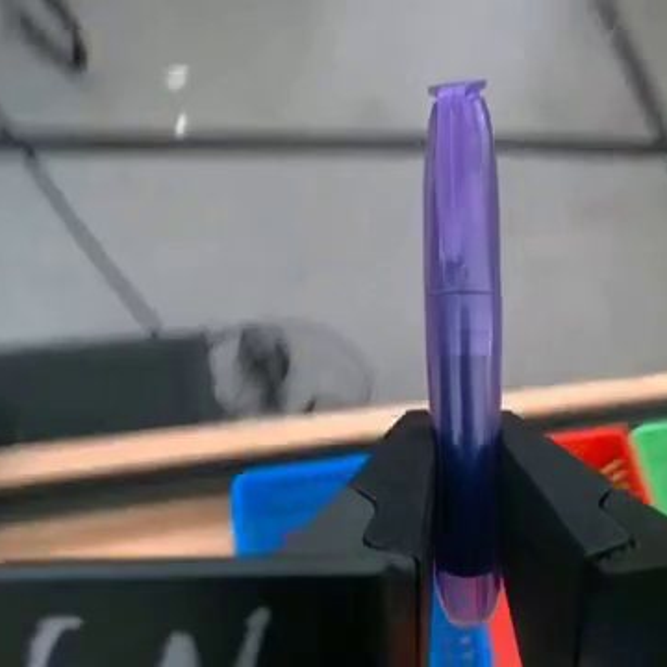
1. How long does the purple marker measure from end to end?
Approximately 8.6 centimetres.
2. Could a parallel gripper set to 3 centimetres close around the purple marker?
Yes.
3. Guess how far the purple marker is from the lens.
Approximately 9.2 centimetres.
